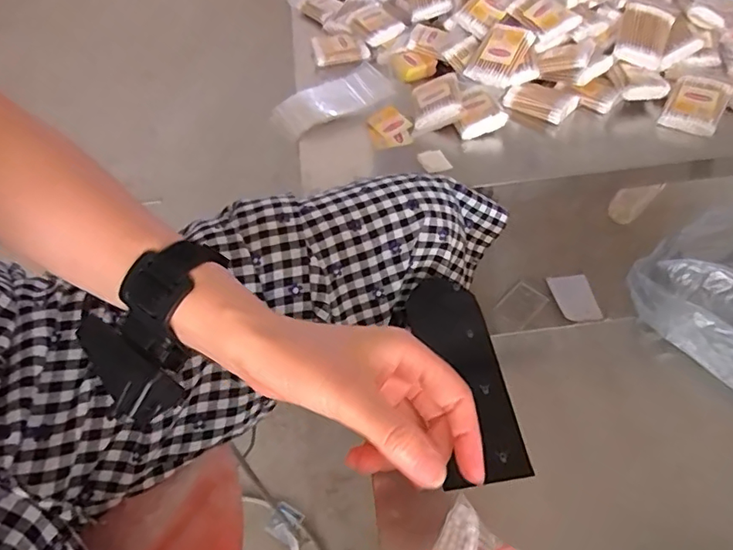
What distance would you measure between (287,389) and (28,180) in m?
0.19

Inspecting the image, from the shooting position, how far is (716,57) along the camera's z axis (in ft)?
2.05

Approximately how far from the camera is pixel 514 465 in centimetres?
35.5

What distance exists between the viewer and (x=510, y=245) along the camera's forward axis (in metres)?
1.08

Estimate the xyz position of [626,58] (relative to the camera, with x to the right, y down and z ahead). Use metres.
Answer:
(0.306, -0.255, 0.624)

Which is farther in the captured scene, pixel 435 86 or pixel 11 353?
pixel 435 86

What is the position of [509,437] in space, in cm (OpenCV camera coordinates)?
(9.9, 11.2, 36.8)

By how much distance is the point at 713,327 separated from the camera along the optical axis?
1.255ft

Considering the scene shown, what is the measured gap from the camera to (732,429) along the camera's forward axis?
0.36 metres

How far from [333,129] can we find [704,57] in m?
0.45

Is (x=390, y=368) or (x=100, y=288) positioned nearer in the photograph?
(x=390, y=368)

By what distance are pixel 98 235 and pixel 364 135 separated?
0.38m

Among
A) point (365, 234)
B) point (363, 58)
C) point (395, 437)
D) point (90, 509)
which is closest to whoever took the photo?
point (395, 437)

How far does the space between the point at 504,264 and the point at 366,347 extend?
33.39 inches

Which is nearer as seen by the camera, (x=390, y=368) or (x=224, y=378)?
(x=390, y=368)

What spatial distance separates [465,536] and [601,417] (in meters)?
0.18

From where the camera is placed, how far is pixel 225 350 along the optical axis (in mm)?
288

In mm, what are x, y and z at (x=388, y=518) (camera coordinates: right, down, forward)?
(14, 155, 342)

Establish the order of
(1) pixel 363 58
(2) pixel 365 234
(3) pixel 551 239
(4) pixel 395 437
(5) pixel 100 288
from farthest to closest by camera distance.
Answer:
(3) pixel 551 239 > (1) pixel 363 58 > (2) pixel 365 234 > (5) pixel 100 288 > (4) pixel 395 437

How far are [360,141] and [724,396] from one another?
0.43 m

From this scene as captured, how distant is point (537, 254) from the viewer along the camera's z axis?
1069mm

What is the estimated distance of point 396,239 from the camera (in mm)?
455

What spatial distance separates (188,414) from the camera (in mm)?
400
